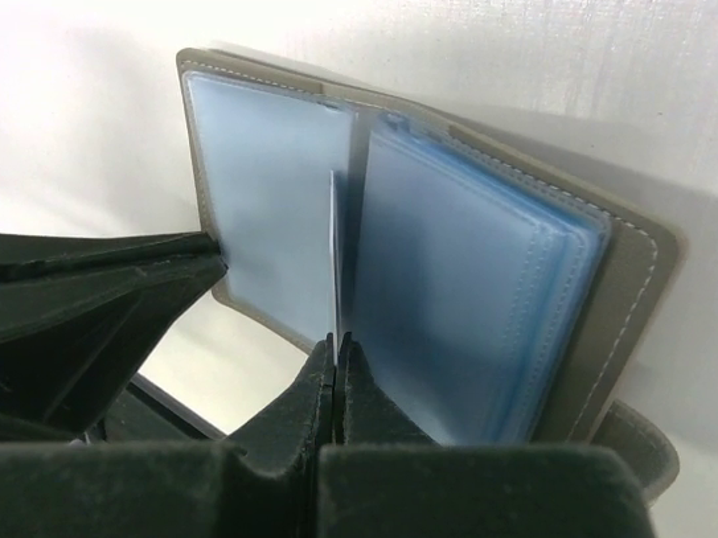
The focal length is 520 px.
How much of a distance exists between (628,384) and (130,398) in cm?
33.6

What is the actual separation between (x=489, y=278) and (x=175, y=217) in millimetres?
158

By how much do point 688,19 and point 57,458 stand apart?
0.378 ft

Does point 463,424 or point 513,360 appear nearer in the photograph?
point 513,360

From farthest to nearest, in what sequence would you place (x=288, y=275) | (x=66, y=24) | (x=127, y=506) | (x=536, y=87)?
(x=66, y=24) → (x=288, y=275) → (x=536, y=87) → (x=127, y=506)

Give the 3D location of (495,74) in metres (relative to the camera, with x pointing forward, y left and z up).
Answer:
(0.119, -0.031, 0.044)

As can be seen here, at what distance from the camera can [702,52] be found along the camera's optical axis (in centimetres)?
9.4

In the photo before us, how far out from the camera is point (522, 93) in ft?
0.384

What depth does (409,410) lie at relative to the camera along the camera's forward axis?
15.7 cm

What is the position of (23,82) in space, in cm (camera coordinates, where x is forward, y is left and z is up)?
(26.6, 17.1, 9.5)

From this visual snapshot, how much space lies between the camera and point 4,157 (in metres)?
0.323

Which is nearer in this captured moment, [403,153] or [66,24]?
[403,153]

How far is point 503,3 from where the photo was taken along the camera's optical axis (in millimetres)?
112

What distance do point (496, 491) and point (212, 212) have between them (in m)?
0.180

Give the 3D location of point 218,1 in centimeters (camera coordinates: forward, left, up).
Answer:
(16.2, 4.3, 8.3)

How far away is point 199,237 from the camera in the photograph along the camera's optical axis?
0.649 feet

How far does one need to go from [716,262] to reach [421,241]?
0.064 meters

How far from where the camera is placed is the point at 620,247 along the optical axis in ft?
0.349

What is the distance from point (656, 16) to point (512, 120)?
0.034 metres

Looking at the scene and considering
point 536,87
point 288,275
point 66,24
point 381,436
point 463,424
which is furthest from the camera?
point 66,24

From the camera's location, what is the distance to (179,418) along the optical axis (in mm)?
326

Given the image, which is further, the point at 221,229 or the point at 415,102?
the point at 221,229

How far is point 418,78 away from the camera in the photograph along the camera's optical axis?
131mm
